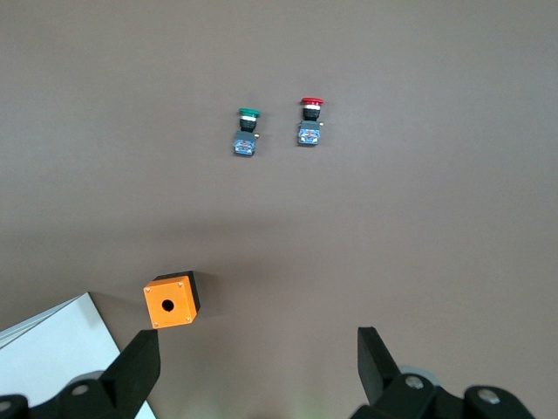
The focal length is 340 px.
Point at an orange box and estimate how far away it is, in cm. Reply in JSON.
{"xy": [171, 294], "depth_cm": 58.4}
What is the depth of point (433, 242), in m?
0.628
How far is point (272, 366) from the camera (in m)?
0.669
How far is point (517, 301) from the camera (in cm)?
64.1
